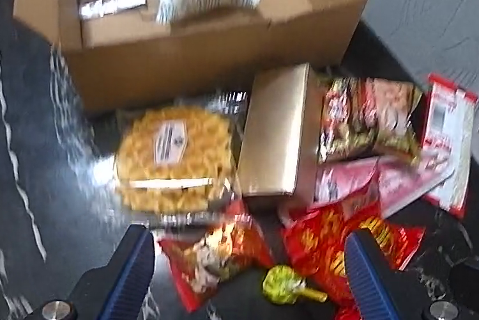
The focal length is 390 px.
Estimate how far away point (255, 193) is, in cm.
25.4
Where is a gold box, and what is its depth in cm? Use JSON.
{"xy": [273, 140], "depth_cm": 26.9}
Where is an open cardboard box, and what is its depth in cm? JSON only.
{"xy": [222, 44], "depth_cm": 27.2}
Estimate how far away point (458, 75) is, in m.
0.580
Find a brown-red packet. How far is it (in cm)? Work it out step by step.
Pixel: (366, 124)
Edges: (367, 156), (374, 79)
Apparent span = √((374 - 367)² + (156 - 79)²) = 77 px
Actual span ≈ 6.2 cm
Distance from the camera = focal length × actual span / apparent span = 390 × 6.2 / 77 = 31.4 cm
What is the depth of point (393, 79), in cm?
36.2
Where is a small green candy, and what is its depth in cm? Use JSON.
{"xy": [283, 284], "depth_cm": 24.0}
